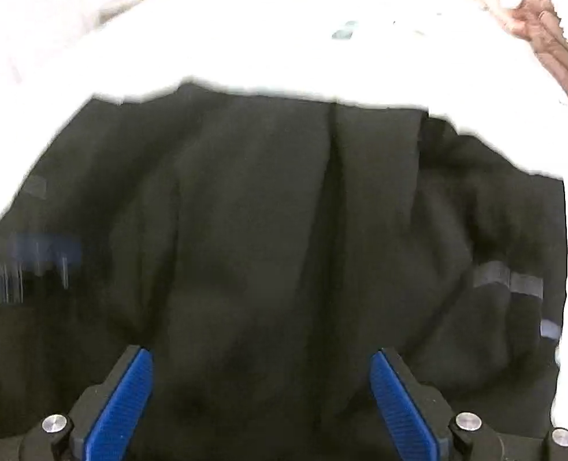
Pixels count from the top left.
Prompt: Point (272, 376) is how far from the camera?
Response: Approximately 0.168 meters

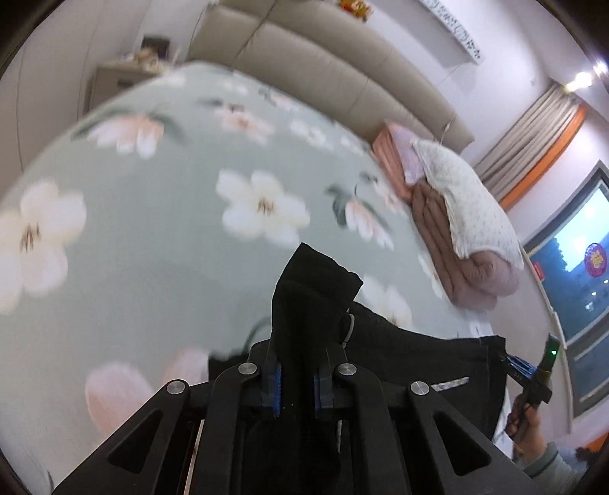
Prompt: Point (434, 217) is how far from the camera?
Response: Approximately 0.793 meters

